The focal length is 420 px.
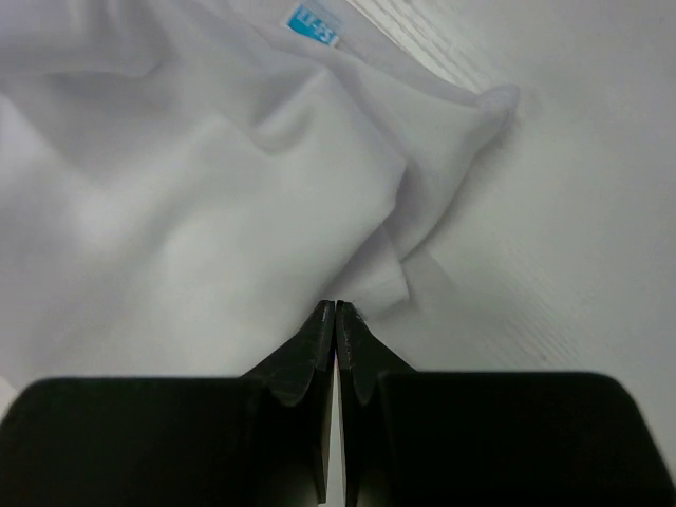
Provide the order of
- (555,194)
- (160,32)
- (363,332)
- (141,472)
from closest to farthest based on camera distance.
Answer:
(141,472) < (363,332) < (160,32) < (555,194)

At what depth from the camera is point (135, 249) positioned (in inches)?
6.26

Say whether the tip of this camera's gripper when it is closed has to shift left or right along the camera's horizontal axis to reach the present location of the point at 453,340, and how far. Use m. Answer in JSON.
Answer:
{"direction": "right", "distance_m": 0.047}

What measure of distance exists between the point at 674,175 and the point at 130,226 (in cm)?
19.6

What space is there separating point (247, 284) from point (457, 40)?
0.393ft

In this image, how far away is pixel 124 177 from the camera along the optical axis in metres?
0.156

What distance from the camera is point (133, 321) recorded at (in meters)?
0.163

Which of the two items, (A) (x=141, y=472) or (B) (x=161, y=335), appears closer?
(A) (x=141, y=472)

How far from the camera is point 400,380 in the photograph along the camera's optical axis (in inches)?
1.31

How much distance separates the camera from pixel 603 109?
5.72 inches

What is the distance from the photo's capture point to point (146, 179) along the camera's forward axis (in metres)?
0.155

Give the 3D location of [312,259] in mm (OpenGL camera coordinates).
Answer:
(-7, -3, -140)

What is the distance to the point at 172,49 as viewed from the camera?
0.133 meters

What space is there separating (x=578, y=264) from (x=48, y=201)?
0.199 metres

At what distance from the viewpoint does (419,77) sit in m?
0.157

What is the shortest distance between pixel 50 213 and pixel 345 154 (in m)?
0.115

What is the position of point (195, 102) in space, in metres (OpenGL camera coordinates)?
(-0.049, 0.053, -0.146)

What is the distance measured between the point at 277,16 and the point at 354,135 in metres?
0.074

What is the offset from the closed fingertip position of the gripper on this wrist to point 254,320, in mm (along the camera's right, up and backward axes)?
(-29, -4, -2)

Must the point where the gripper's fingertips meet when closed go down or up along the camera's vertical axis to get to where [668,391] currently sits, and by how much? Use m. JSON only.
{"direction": "down", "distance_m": 0.029}

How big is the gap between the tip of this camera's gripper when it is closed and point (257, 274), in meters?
0.030

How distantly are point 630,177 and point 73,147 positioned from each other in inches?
7.95

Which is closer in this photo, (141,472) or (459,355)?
(141,472)

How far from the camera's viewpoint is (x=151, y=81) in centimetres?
14.5

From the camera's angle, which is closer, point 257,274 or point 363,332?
point 363,332

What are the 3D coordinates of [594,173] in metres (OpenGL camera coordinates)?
(0.093, 0.028, -0.147)

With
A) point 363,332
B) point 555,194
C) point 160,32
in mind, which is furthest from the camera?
point 555,194
